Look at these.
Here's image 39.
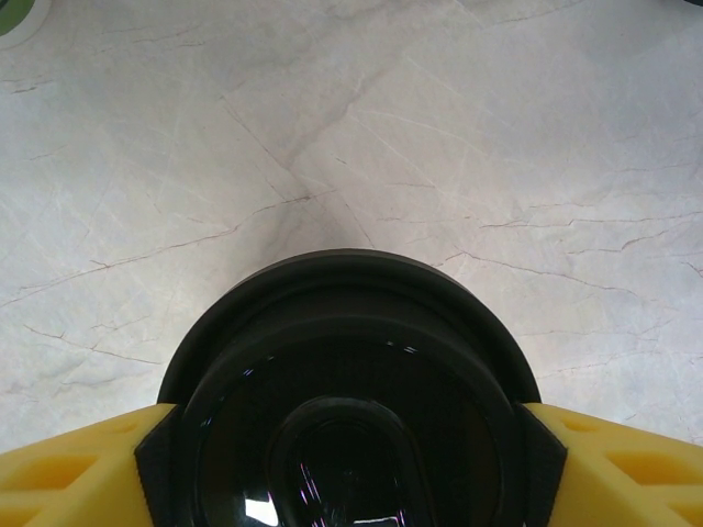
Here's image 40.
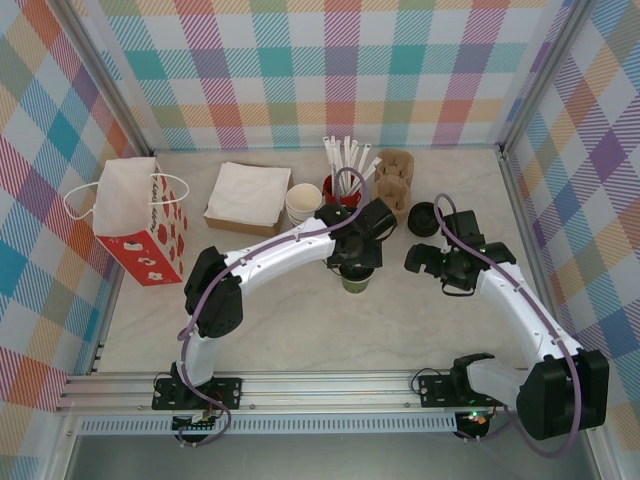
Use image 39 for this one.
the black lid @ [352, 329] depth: 8 centimetres
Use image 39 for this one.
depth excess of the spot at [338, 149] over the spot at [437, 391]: 12 centimetres
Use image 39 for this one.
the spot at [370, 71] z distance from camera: 20 centimetres
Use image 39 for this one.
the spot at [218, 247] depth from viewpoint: 20 centimetres
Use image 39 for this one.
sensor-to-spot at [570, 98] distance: 21 centimetres
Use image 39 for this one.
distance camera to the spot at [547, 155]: 22 centimetres
